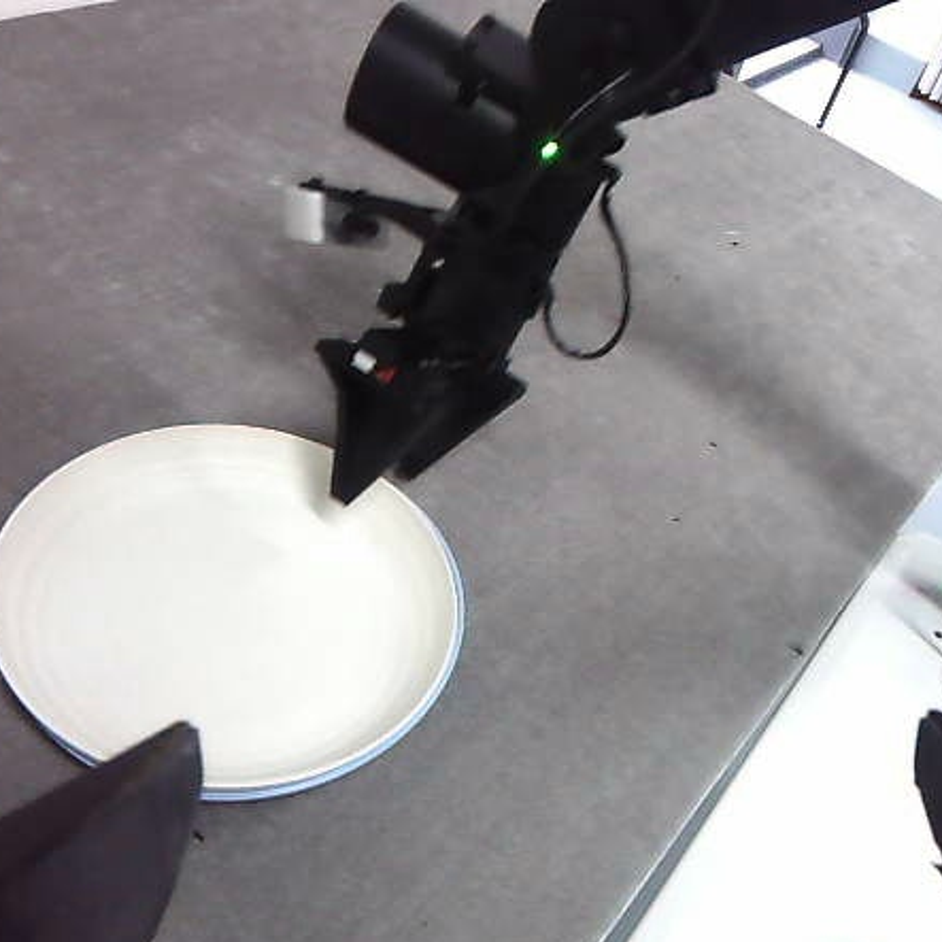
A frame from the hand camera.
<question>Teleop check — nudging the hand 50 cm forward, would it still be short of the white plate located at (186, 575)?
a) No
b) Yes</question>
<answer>a</answer>
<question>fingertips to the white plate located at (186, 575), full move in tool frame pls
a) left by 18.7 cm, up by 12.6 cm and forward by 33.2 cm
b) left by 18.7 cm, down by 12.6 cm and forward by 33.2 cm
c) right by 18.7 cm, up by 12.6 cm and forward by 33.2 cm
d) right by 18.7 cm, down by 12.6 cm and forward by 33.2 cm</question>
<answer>b</answer>
